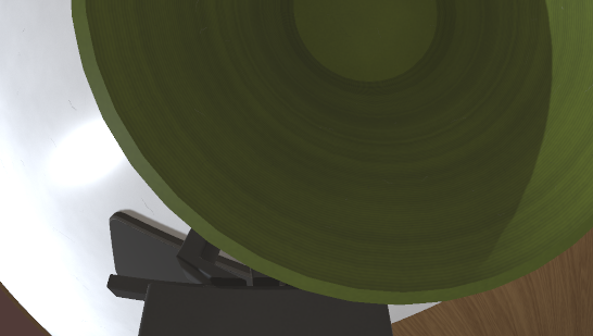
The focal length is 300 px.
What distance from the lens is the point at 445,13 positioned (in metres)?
0.09

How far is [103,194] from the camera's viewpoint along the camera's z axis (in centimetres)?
17.0

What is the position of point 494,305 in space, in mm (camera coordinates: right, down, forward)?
(820, 558, 971)

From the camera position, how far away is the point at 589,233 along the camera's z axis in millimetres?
769

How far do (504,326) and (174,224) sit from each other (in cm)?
151.1

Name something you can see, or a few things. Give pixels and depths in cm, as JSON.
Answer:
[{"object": "cup", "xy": [378, 73], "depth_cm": 11.1}]

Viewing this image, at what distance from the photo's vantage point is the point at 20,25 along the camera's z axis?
4.86 inches

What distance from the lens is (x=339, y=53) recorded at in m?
0.11

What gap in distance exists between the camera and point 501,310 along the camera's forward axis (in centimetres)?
98.2

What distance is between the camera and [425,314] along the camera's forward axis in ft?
3.38

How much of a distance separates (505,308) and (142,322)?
1.41 meters

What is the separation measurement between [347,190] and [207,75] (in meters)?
0.04

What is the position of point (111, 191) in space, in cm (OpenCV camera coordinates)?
(-11.8, 1.7, 16.8)

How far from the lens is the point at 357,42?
107mm
